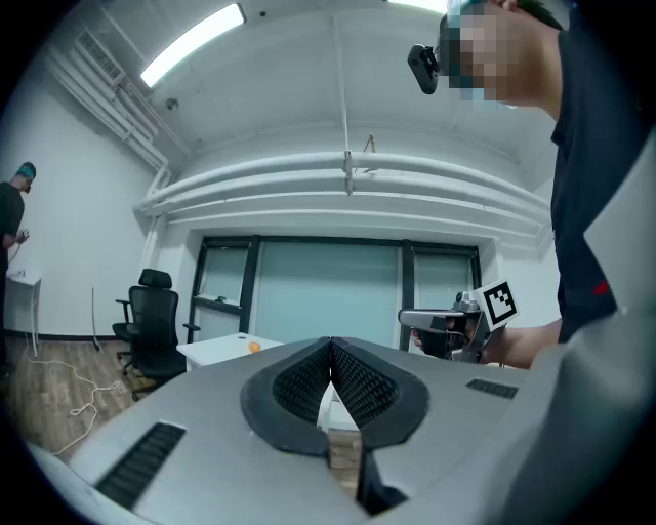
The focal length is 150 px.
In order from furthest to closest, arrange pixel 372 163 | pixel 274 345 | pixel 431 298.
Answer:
pixel 431 298 > pixel 274 345 > pixel 372 163

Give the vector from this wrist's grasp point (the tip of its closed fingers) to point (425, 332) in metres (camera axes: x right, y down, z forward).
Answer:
(0.159, 0.070, 0.120)

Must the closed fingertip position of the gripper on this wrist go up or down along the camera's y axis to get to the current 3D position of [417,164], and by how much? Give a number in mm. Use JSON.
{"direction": "up", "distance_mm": 702}

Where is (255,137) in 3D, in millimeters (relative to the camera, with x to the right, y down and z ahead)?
(-1030, -1735, 1702)

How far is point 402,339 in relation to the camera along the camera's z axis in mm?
1361

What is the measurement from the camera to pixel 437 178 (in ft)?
3.474

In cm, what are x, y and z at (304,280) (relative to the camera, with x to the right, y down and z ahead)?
(-26.8, 20.3, 166.3)

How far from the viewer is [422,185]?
3.369ft

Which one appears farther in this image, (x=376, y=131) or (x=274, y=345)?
(x=376, y=131)

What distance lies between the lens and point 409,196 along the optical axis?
123.0cm

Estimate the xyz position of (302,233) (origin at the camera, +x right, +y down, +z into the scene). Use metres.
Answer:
(-0.285, -0.307, 1.626)

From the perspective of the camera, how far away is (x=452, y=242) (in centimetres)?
142.4

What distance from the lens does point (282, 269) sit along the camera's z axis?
1.723 metres

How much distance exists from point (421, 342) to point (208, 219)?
2.278 meters

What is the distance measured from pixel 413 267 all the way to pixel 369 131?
171.5 cm

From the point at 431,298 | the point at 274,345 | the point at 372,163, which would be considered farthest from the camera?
the point at 431,298

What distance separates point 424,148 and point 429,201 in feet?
2.902

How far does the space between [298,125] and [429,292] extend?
2.613m

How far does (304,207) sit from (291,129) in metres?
1.274

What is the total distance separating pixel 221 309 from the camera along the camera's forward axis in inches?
64.78

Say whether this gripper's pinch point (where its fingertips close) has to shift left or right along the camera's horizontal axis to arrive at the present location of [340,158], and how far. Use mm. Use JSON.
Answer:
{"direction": "right", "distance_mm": 66}

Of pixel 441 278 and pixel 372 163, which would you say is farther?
pixel 441 278

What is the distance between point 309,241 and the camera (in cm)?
170.7

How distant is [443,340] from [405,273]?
54.18 inches

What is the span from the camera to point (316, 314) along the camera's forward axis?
156.9 centimetres

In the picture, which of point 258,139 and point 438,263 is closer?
point 438,263

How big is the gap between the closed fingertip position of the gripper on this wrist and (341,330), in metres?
1.540
